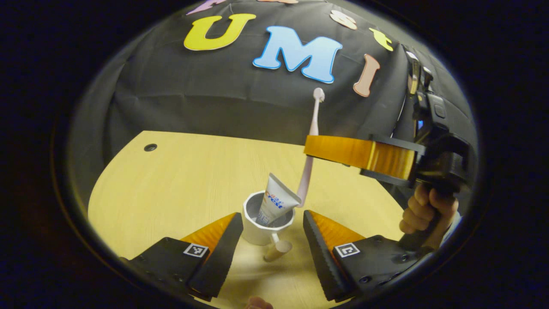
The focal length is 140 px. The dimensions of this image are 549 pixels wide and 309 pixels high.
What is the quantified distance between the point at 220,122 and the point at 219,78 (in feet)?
0.706

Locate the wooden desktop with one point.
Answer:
[180, 180]

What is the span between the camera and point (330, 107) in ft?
1.876

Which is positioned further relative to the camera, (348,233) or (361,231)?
(361,231)

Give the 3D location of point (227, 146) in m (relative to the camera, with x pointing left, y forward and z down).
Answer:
(0.184, 0.509, -0.052)

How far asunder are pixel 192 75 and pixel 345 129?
2.580ft

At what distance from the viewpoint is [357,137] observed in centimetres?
70.3

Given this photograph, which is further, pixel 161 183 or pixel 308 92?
pixel 308 92

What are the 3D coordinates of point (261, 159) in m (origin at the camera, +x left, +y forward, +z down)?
(0.045, 0.491, 0.004)

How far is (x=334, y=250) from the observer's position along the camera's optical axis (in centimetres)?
6.4

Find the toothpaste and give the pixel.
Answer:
(276,201)

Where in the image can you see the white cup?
(257,229)

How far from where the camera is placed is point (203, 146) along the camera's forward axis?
1.516 feet

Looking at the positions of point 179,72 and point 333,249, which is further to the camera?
point 179,72

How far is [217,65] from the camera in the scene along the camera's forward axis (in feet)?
1.217

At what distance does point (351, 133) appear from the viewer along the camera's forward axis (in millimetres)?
686

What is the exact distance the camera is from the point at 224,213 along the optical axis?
0.263 m

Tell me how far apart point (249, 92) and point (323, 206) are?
0.523 metres

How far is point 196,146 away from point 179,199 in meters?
0.271

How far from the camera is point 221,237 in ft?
0.290
